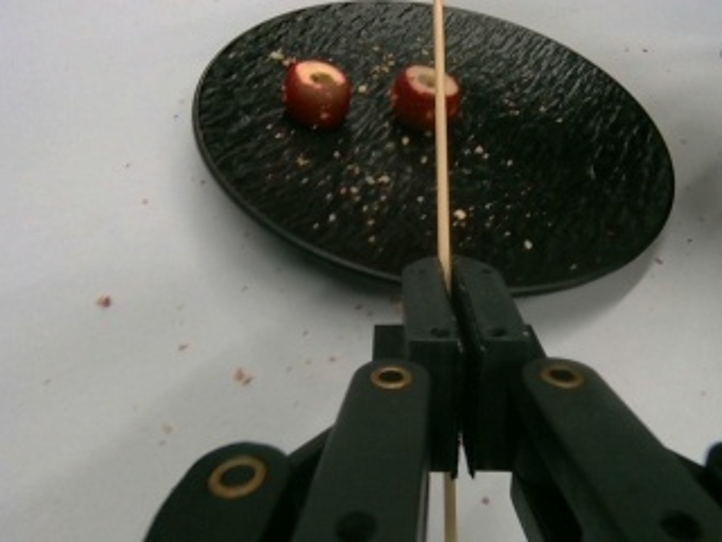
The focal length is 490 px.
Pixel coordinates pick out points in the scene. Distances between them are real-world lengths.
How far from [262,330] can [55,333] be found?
0.063m

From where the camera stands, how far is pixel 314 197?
0.183 m

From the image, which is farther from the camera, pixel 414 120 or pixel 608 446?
pixel 414 120

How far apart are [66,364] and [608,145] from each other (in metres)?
0.232

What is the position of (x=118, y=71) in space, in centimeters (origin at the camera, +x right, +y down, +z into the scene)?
(-12.1, -10.0, 25.1)

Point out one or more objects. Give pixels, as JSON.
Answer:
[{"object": "thin wooden skewer", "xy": [441, 136]}]

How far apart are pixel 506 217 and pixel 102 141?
17.4cm

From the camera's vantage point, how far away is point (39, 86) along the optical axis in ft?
0.777

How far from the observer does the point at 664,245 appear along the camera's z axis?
0.204 m

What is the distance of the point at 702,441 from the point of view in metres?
0.148

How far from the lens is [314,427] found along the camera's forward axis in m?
0.144

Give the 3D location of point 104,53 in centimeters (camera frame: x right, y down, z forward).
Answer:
(-13.2, -11.3, 26.0)

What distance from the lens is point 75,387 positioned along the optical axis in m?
0.147

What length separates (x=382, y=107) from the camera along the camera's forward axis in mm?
235

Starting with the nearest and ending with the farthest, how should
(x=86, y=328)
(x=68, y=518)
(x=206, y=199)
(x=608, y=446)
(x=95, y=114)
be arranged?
(x=608, y=446)
(x=68, y=518)
(x=86, y=328)
(x=206, y=199)
(x=95, y=114)

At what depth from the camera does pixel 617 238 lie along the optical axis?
175mm

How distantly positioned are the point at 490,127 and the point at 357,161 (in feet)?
0.241

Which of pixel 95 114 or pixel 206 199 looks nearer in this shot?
pixel 206 199
